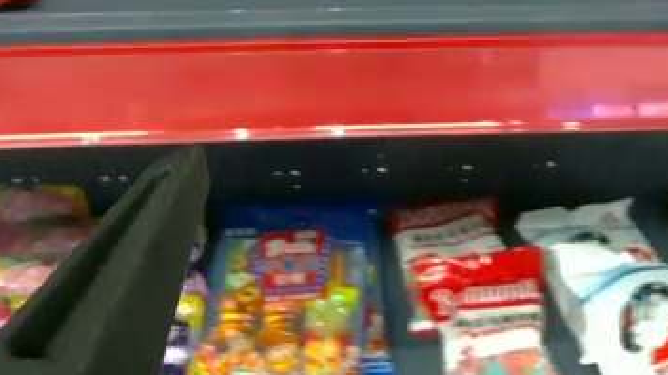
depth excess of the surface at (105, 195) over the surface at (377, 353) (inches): 5.1
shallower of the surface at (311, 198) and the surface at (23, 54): surface at (23, 54)
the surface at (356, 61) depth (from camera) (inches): 9.0
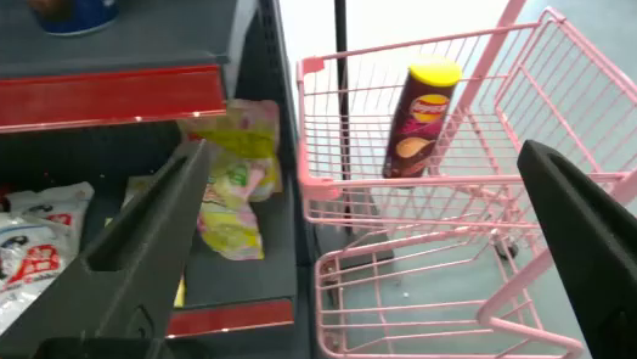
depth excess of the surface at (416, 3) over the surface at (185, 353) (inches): 55.6
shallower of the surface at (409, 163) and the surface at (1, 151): surface at (409, 163)
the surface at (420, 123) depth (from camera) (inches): 19.0
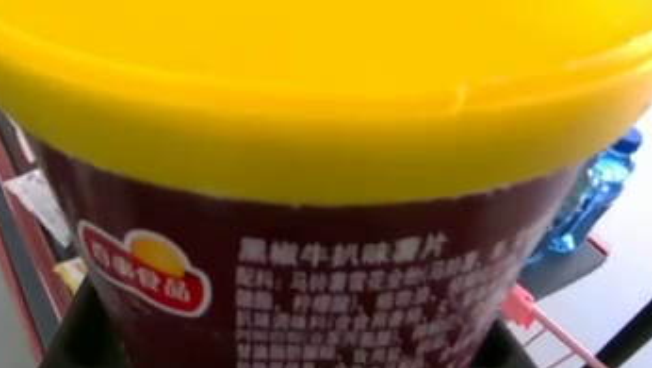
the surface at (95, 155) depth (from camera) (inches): 1.7
